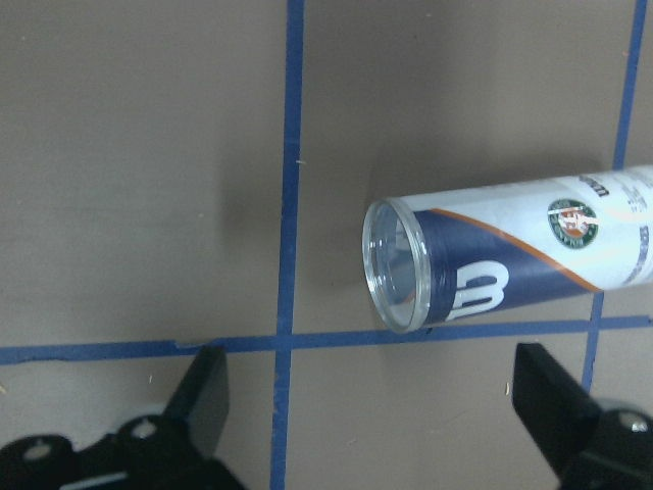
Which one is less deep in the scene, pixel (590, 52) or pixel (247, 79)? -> pixel (247, 79)
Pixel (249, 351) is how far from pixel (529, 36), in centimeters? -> 27.1
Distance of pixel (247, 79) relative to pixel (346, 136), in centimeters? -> 6.6
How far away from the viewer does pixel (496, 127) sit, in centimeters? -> 31.5
